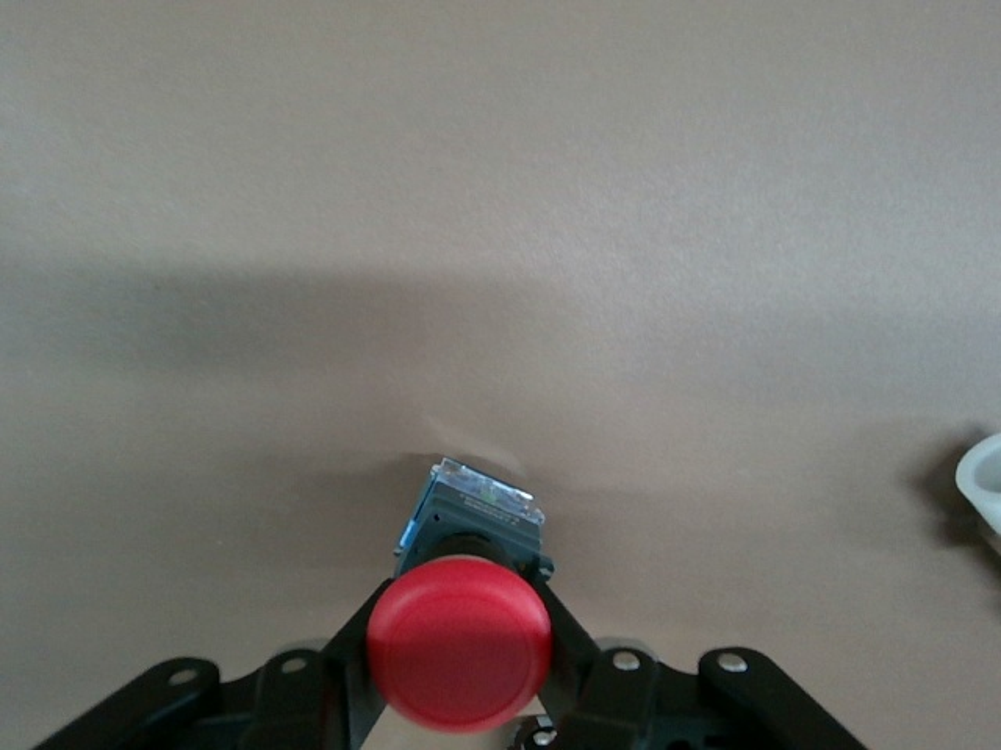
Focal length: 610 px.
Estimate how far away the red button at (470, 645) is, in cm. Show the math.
Actual span: about 3.8 cm
Edge pixels: (368, 645), (549, 645)
Span in the image = 549 - 368 = 181 px
Depth = focal length * actual span / span in the image = 610 * 3.8 / 181 = 12.8 cm
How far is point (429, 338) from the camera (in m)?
0.195
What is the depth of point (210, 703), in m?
0.104
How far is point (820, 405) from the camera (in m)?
0.207
